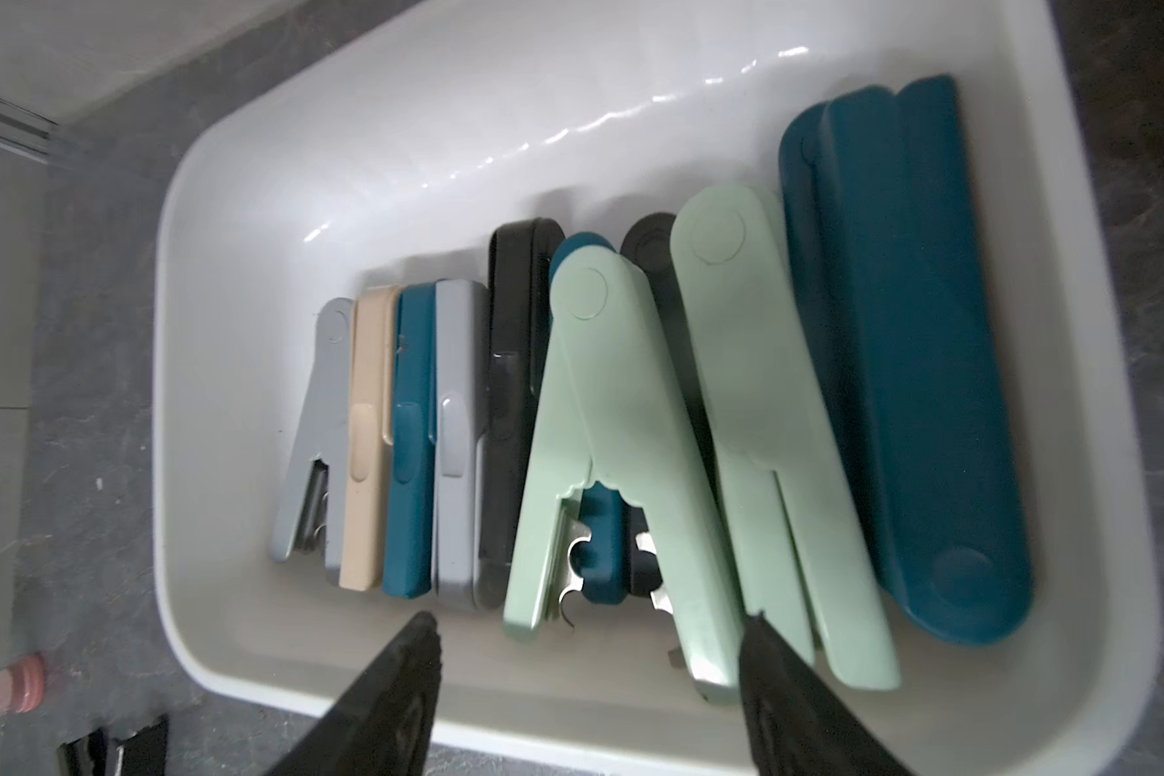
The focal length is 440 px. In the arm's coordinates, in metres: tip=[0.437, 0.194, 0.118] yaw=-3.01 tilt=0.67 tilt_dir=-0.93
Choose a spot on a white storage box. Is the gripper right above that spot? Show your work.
White storage box: at (572, 106)
Where the gripper would land: (653, 571)
Gap right in the image ≈ -0.042 m
Gap up in the image ≈ 0.177 m
Image right, in the arm's axes = (cos(yaw), sin(yaw)) = (cos(-3.01), sin(-3.01)) = (-0.991, -0.131)
Image up, in the arm's axes = (-sin(yaw), cos(yaw)) = (0.131, -0.991)
Move = gap right * image right + gap up * image up = -0.042 * (-0.991, -0.131) + 0.177 * (0.131, -0.991) = (0.065, -0.170) m
Target = tip + move = (0.437, 0.194) + (0.065, -0.170) = (0.502, 0.024) m
Distance to move = sqrt(0.065^2 + (-0.170)^2) = 0.182 m
Lined up (within 0.02 m)? 0.182 >= 0.02, so no
